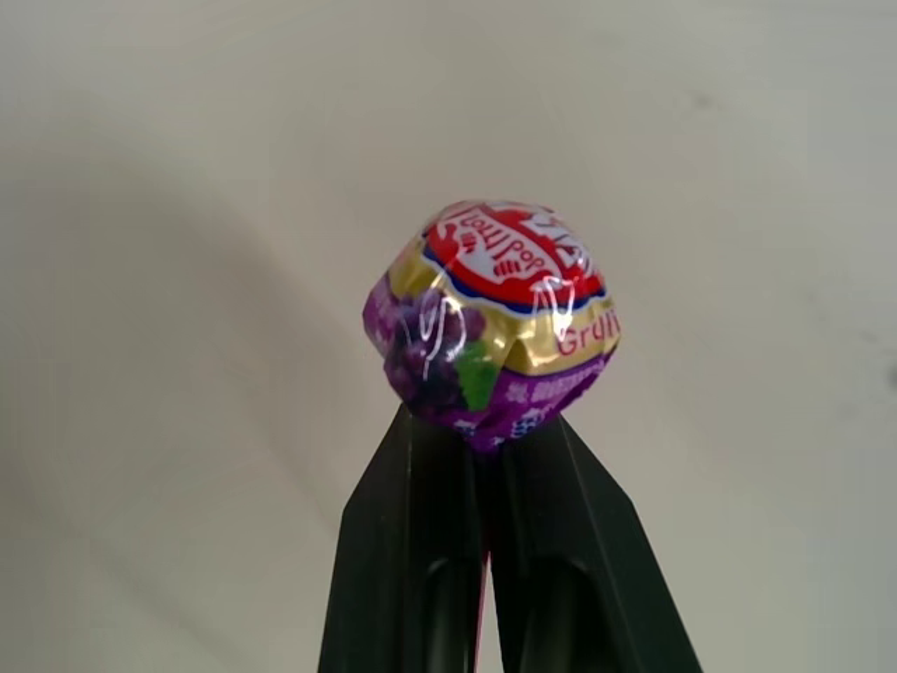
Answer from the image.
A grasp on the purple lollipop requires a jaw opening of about 1.2 inches.
